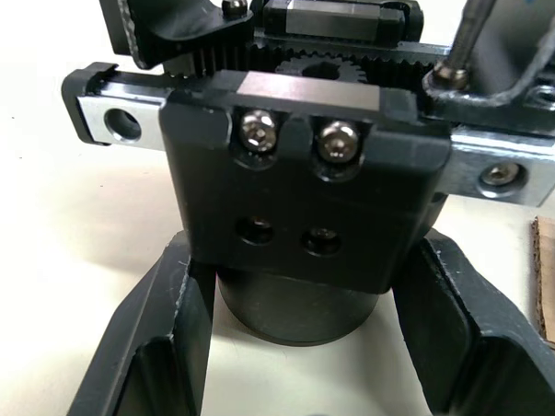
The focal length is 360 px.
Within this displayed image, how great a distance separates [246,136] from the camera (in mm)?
51

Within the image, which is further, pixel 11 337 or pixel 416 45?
pixel 11 337

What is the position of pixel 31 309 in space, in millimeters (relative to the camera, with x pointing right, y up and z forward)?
(-66, -27, 96)

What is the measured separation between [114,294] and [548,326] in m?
0.118

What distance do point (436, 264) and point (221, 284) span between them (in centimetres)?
4.7

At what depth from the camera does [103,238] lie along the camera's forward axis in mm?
112

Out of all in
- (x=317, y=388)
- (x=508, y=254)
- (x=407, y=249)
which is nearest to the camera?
(x=407, y=249)

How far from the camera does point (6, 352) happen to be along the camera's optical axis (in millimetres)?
88

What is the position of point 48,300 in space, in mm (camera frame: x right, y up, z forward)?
(-63, -25, 98)

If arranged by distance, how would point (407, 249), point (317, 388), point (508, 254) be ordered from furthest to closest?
1. point (508, 254)
2. point (317, 388)
3. point (407, 249)

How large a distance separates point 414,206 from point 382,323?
5.6 centimetres

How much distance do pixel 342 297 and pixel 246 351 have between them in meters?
0.034

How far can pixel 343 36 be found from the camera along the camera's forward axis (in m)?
0.072

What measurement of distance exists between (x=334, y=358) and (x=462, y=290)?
41 mm

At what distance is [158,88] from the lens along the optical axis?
0.203 ft

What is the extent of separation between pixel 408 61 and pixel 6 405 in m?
0.112

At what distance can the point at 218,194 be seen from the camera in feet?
0.179

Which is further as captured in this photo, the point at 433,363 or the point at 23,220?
the point at 23,220

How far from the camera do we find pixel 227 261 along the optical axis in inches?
2.46

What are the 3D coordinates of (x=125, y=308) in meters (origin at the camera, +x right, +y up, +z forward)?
(-0.027, -0.018, 0.063)

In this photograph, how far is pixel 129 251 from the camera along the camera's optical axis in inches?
4.30

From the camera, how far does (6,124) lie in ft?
0.515

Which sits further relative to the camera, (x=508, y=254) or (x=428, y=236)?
(x=508, y=254)
